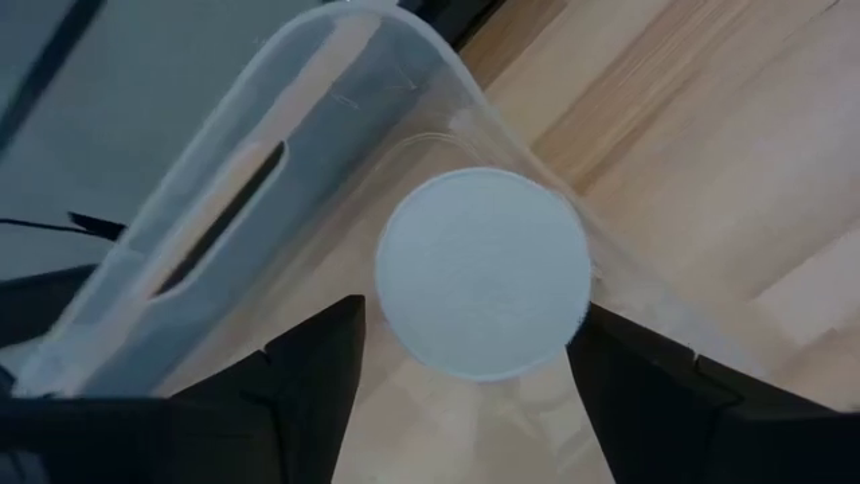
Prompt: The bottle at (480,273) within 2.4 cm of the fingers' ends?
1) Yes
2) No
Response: 2

